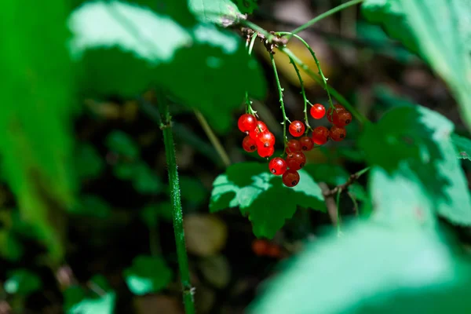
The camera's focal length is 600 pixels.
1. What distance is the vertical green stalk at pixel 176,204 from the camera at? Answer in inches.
Approximately 10.9 in.
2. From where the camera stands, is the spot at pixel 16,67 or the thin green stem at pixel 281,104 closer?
the spot at pixel 16,67
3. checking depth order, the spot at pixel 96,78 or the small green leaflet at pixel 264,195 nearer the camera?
Should be the spot at pixel 96,78.
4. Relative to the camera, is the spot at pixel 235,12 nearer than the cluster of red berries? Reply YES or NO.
YES
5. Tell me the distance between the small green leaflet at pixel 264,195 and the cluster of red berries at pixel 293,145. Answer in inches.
Straight line: 1.1 in.
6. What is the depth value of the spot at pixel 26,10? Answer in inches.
Its depth is about 7.2 in.
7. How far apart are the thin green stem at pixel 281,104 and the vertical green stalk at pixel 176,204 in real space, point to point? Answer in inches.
~2.7 in
